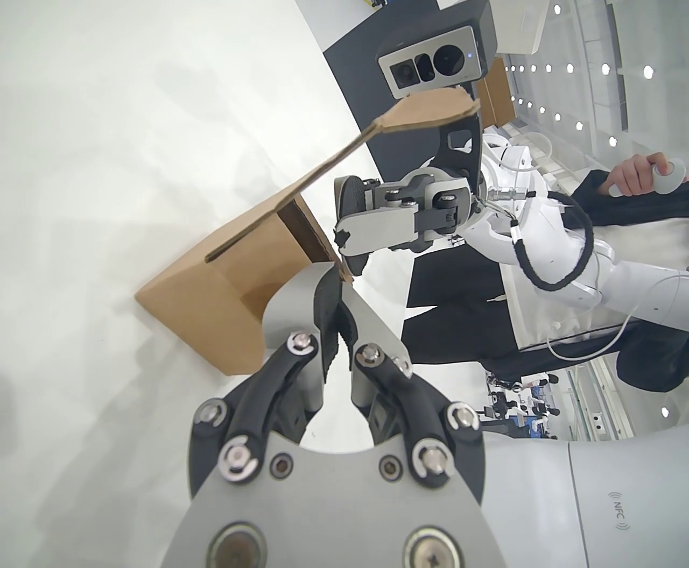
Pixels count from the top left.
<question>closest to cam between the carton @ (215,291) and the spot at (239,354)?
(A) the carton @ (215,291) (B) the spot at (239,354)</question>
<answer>(A) the carton @ (215,291)</answer>
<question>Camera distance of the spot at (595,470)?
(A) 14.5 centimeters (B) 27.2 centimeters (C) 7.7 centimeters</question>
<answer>(B) 27.2 centimeters</answer>
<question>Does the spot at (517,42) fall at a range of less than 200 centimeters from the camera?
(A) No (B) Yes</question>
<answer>(B) Yes</answer>
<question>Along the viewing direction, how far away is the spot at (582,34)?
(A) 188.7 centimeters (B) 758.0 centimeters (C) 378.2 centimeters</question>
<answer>(C) 378.2 centimeters</answer>
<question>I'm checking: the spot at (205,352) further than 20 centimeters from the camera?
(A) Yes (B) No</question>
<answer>(B) No</answer>
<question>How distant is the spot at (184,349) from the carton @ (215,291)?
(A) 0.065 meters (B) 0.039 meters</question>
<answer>(A) 0.065 meters</answer>
